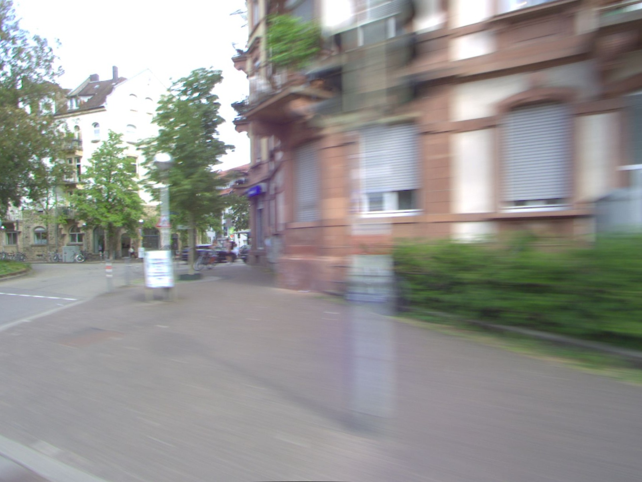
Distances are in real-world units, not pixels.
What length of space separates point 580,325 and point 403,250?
2724mm

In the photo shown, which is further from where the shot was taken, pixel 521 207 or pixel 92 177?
pixel 92 177

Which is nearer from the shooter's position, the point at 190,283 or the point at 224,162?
the point at 190,283

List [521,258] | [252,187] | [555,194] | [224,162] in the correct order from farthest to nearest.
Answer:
[252,187] > [224,162] > [555,194] > [521,258]

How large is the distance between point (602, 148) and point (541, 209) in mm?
1394

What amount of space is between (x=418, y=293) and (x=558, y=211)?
10.6 feet

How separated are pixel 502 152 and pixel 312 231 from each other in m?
4.55

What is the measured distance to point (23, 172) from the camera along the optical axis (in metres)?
20.7

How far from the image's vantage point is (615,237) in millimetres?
5401

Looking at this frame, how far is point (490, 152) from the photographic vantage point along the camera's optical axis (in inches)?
326

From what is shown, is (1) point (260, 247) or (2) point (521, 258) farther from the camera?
(1) point (260, 247)

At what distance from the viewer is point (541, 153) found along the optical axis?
8038 millimetres

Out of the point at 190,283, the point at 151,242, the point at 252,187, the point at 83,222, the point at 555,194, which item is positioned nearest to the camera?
the point at 555,194

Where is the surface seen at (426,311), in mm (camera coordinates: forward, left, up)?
(6586, -1733, -1123)

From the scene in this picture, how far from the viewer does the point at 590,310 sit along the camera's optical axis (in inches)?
178

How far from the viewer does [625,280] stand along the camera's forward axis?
431 centimetres

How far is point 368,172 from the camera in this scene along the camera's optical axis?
9.35 m

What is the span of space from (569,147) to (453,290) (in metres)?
3.99

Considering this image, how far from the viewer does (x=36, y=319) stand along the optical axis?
795 centimetres

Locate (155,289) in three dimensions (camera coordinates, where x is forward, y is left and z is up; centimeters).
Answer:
(1183, 508, -143)

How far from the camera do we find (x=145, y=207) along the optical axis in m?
43.9

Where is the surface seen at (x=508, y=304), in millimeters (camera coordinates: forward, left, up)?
(5314, -2464, -804)

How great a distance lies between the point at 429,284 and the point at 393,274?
29.5 inches
